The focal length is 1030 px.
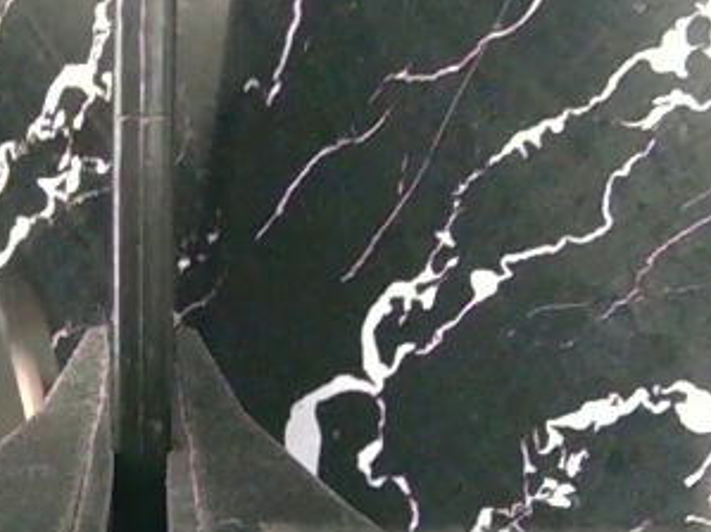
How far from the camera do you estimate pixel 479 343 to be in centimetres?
27.2

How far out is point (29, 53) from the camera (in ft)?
1.101

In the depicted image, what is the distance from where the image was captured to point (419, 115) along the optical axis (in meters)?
0.275

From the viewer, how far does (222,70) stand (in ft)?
0.989

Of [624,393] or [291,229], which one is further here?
[291,229]

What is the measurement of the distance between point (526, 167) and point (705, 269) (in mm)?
46

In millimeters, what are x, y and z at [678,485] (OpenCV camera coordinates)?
(71, 49, 254)

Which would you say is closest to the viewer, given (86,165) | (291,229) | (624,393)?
(624,393)

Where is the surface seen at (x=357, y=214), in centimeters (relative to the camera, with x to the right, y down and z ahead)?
(0.0, -1.4, 28.5)

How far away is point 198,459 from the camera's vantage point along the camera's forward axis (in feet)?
0.307

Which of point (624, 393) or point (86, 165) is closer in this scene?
point (624, 393)

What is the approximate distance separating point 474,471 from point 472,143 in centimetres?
8.3

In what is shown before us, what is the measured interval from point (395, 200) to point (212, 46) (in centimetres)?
7.5

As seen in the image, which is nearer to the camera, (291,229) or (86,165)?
(291,229)

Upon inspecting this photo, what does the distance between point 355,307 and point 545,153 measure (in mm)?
65

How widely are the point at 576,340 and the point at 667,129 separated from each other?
0.175ft

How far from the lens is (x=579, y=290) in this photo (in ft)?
0.854

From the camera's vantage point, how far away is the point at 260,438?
10.1 cm

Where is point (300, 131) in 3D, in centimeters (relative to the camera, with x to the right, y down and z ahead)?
(-1.6, -3.8, 29.1)

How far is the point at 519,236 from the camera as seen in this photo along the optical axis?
0.266m

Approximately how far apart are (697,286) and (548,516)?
0.219 ft

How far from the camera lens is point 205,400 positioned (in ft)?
0.361

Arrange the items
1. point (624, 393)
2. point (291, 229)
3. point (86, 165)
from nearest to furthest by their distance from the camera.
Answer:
point (624, 393), point (291, 229), point (86, 165)
